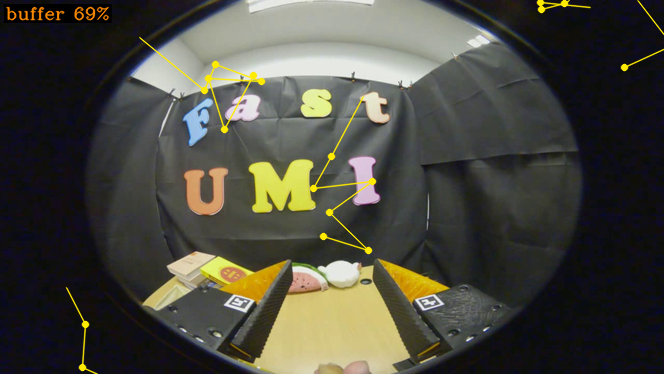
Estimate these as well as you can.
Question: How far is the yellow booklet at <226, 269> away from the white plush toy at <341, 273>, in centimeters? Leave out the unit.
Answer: 52.9

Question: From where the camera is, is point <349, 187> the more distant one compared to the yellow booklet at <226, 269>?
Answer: yes

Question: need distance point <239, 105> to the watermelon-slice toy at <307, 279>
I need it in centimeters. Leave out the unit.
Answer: 119.2

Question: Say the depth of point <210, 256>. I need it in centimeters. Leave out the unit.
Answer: 60.9

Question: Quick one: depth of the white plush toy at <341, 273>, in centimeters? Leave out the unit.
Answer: 60.5

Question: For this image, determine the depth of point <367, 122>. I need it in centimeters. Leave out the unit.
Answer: 94.8

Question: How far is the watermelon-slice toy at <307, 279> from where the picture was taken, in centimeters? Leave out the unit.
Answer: 58.1

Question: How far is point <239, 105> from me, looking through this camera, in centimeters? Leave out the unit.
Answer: 81.9

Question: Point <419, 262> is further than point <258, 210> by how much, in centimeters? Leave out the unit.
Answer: 13.4

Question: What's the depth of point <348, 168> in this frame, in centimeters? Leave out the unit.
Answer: 93.1

